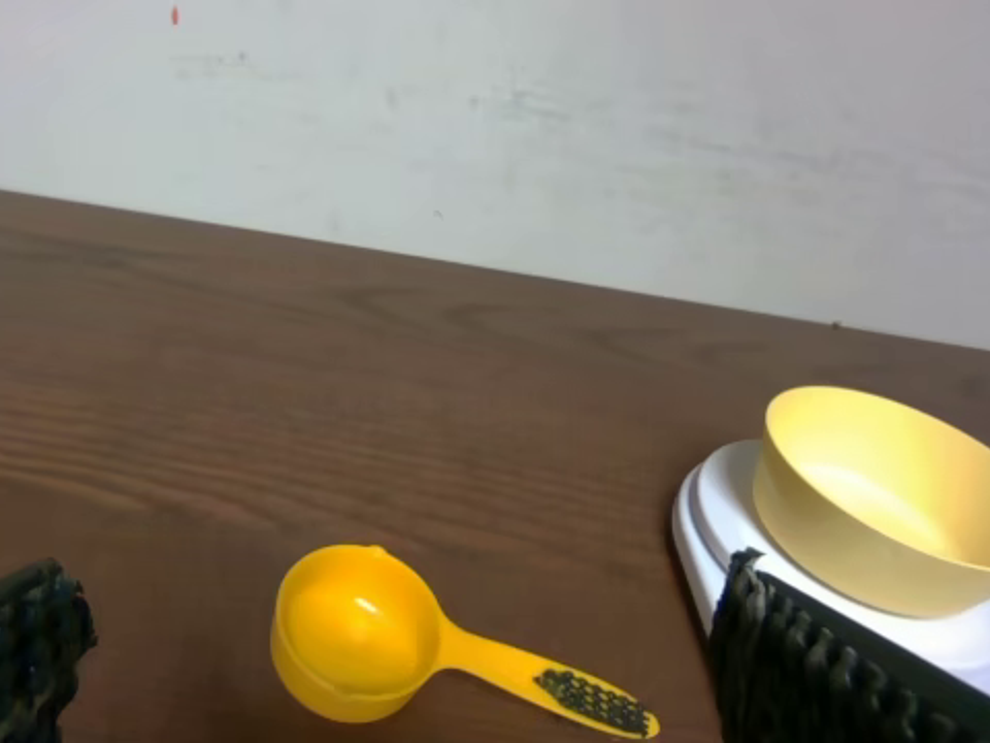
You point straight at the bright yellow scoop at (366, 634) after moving 1.5 cm to the left and 13.9 cm down.
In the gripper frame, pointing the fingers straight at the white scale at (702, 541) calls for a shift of 14.3 cm to the right and 14.3 cm down.
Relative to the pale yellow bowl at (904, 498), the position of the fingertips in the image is lower.
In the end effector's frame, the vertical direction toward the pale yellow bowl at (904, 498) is down.
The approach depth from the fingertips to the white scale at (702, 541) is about 18.3 cm.
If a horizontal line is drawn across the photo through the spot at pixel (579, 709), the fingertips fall above it.
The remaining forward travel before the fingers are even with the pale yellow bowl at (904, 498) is 19.9 cm.
